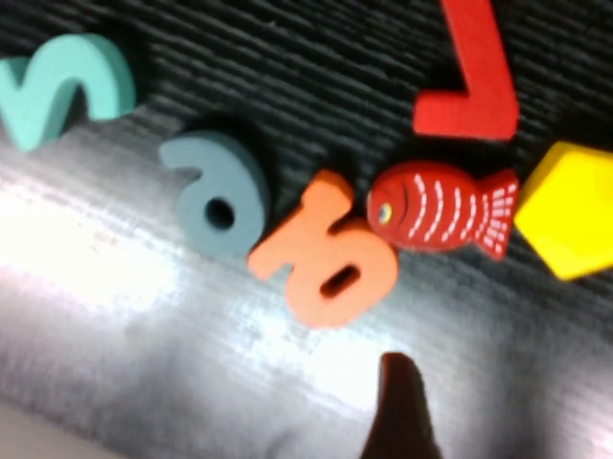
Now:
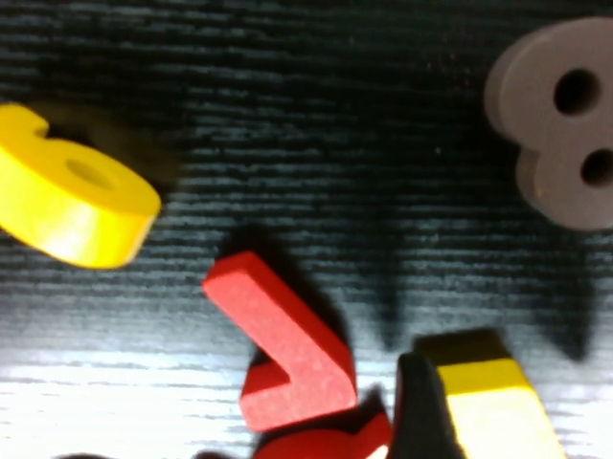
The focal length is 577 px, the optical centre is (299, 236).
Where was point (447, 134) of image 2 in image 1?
out of view
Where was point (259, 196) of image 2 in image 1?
out of view
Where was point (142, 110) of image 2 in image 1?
out of view
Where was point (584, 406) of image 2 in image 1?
out of view
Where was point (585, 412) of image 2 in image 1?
out of view
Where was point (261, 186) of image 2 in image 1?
out of view
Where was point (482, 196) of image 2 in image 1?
out of view
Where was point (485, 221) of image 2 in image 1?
out of view
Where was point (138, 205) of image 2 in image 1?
out of view
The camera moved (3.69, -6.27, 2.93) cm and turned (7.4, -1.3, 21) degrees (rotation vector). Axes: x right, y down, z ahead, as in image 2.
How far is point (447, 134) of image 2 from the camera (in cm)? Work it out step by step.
Match in image 1: out of view, so can't triangulate
Depth by eye ≈ 11.8 cm
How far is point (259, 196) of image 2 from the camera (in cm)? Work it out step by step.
Match in image 1: out of view, so can't triangulate
Depth by eye ≈ 12.4 cm
